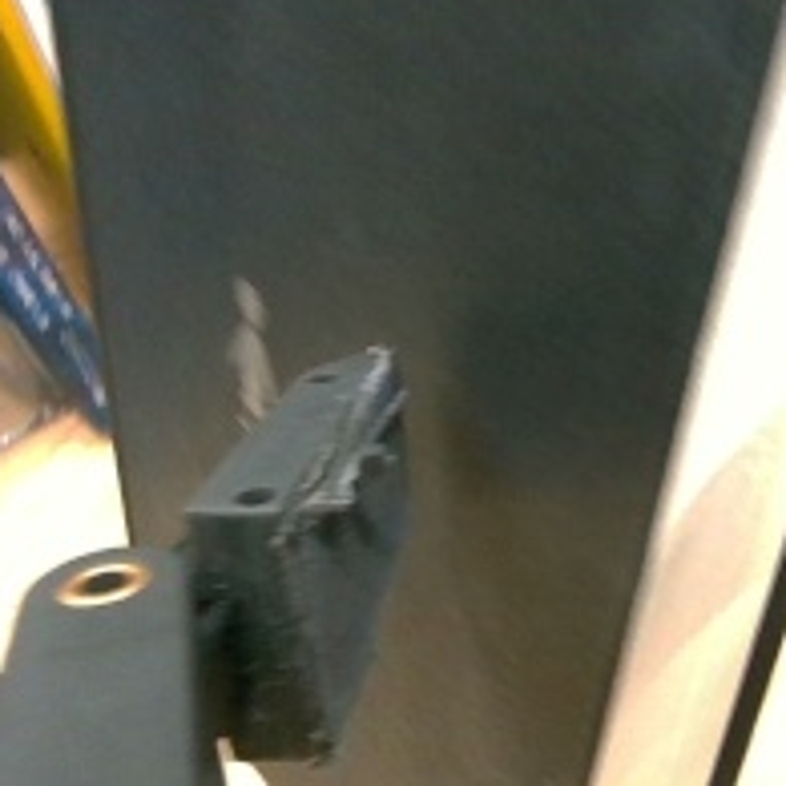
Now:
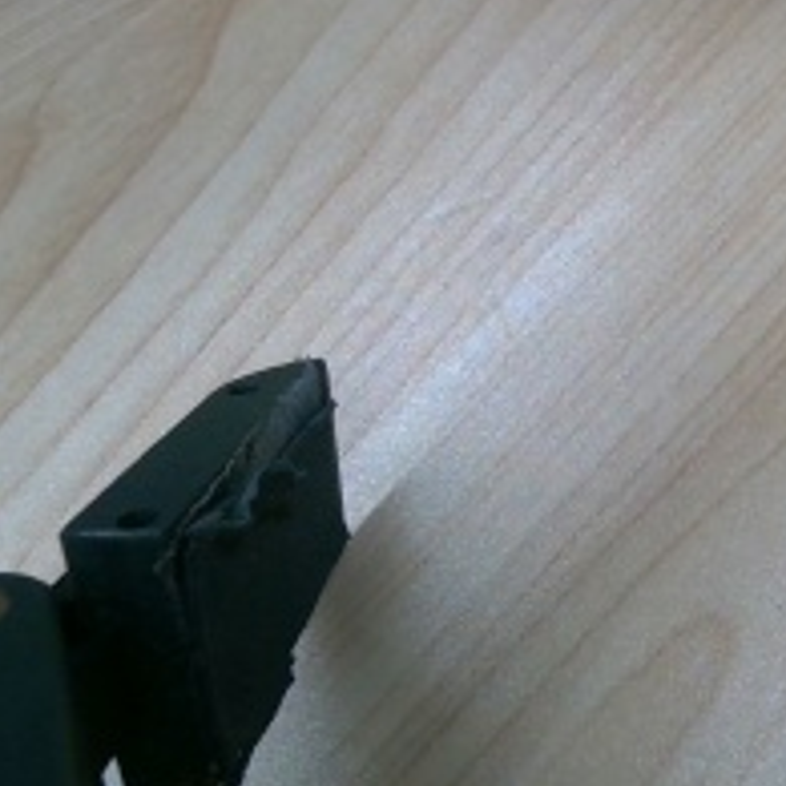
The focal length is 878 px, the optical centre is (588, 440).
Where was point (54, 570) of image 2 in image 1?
on the gripper
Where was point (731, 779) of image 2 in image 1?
out of view
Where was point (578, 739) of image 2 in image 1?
out of view
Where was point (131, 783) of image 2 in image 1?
on the gripper
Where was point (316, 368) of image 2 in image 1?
on the gripper
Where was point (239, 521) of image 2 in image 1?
on the gripper
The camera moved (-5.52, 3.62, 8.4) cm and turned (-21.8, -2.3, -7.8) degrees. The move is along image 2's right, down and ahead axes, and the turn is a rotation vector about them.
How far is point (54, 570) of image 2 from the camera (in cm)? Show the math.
In image 1: it moves with the camera, so can't triangulate
Estimated depth ≈ 10.2 cm
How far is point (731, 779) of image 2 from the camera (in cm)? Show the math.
In image 1: out of view, so can't triangulate
Estimated depth ≈ 9.1 cm
